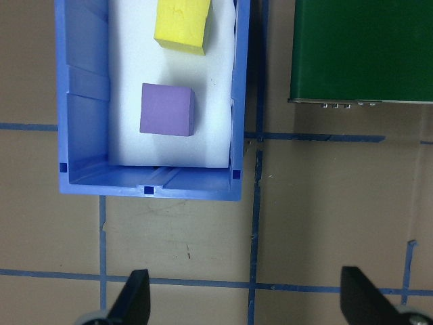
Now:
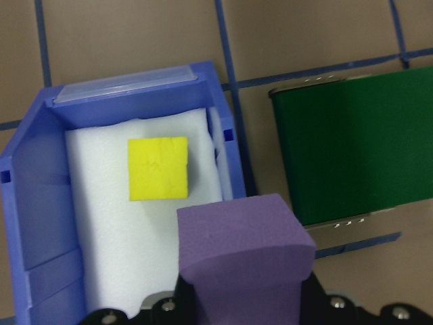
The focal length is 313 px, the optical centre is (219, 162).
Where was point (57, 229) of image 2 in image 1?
[93, 52]
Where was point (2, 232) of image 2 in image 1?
[49, 56]
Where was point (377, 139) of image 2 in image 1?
[385, 34]
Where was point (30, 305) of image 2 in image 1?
[68, 91]
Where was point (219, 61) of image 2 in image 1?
out of view
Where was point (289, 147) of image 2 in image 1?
[302, 25]
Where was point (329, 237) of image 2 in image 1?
[318, 124]
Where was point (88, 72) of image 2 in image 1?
out of view
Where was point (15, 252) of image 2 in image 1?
[60, 48]
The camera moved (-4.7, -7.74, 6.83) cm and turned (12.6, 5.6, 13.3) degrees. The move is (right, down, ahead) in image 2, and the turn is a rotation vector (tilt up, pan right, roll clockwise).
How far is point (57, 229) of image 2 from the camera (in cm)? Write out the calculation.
In image 1: (93, 52)
Lens distortion: small
With the camera's turn undone = (93, 52) rotated by (-12.6, -5.6, -13.3) degrees = (48, 156)
Disparity in y = 156 - 229 = -73 px
Pixels from centre = 156 - 162 = -6 px
Depth = (focal length * move down - pixels from centre * move ahead) / disparity = (313 * (-7.74) - (-6) * 6.83) / (-73) = (-2422.62 - (-40.98)) / (-73) = -2381.64 / (-73) = 32.6 cm
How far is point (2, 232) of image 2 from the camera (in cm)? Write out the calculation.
In image 1: (49, 56)
Lens distortion: small
With the camera's turn undone = (49, 56) rotated by (-12.6, -5.6, -13.3) degrees = (1, 170)
Disparity in y = 170 - 232 = -62 px
Pixels from centre = 170 - 162 = 8 px
Depth = (focal length * move down - pixels from centre * move ahead) / disparity = (313 * (-7.74) - 8 * 6.83) / (-62) = (-2422.62 - 54.64) / (-62) = -2477.26 / (-62) = 40.0 cm
